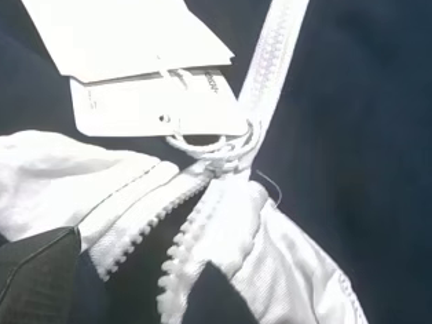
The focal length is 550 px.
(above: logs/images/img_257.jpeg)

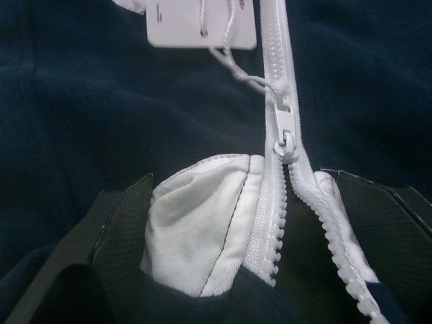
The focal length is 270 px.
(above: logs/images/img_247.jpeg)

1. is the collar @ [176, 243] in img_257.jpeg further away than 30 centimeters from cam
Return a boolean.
false
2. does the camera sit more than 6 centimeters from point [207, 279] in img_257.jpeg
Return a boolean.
true
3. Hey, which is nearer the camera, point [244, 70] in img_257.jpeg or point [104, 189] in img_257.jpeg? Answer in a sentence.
I'd say point [104, 189] in img_257.jpeg.
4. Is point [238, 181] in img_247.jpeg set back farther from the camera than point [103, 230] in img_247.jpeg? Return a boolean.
true
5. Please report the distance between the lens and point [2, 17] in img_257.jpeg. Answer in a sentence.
It's about 17.9 centimeters away.
